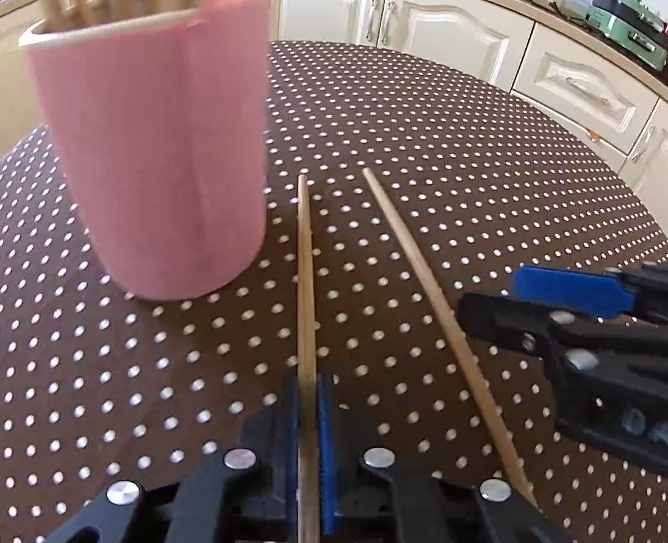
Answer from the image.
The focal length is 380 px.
Is it the case that pixel (x=390, y=150) is closer to the camera than pixel (x=313, y=66)? Reply YES or NO. YES.
closer one? pixel (x=315, y=47) / pixel (x=386, y=100) pixel (x=386, y=100)
What is the depth value of pixel (x=342, y=94), in cm? 25.5
Need to know the nearer one: pixel (x=423, y=218) or pixel (x=354, y=35). pixel (x=423, y=218)
How far from pixel (x=354, y=35) is pixel (x=423, y=218), in cm? 100.0
